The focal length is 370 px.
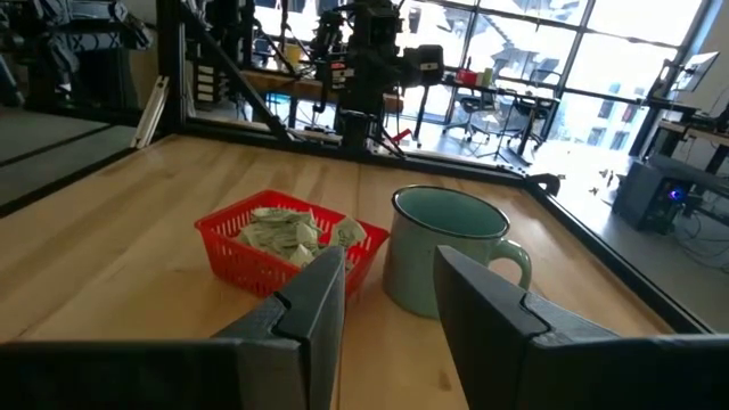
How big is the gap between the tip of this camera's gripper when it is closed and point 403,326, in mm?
240

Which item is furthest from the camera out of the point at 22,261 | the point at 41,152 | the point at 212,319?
the point at 41,152

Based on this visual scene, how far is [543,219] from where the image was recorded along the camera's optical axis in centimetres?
61.8

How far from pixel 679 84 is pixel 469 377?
443.8cm

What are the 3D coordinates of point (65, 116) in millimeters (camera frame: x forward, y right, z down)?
(711, -573, -168)

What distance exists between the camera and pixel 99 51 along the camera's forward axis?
0.738 metres

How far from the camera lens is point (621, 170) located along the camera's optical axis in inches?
147.30

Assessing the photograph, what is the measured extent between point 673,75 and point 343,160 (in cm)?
403.5

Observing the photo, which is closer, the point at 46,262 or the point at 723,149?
the point at 46,262

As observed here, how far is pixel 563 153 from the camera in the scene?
13.791ft

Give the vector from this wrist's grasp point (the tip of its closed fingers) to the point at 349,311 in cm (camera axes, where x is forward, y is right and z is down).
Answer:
(22.7, -2.2, 7.9)

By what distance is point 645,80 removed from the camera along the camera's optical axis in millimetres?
3940

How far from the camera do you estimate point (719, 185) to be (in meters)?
2.608

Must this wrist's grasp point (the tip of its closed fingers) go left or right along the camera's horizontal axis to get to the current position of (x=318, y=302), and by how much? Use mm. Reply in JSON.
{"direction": "left", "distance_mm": 19}

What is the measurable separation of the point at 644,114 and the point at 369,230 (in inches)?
190.32

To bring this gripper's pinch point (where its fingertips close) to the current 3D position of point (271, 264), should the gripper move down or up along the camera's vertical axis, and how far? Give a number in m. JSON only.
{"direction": "down", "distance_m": 0.031}

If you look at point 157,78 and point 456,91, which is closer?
point 157,78

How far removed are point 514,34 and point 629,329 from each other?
14.353 feet

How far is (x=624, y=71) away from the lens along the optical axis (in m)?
3.963

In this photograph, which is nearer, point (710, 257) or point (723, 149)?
point (710, 257)

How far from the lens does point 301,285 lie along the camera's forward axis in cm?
7.8

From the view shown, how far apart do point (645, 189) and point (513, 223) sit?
3.051m

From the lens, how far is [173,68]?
26.26 inches

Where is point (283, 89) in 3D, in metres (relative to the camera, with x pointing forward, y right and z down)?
(1.641, -0.348, -0.504)

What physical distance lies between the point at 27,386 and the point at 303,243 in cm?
28.5

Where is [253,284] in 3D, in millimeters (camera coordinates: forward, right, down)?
(325, -95, 71)

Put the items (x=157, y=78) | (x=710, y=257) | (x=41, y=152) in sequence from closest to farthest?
1. (x=41, y=152)
2. (x=157, y=78)
3. (x=710, y=257)
